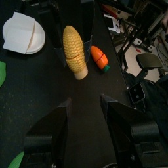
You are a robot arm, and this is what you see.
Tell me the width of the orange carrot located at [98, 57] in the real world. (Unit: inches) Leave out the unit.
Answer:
1.5
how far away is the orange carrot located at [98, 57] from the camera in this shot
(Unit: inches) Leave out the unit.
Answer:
13.2
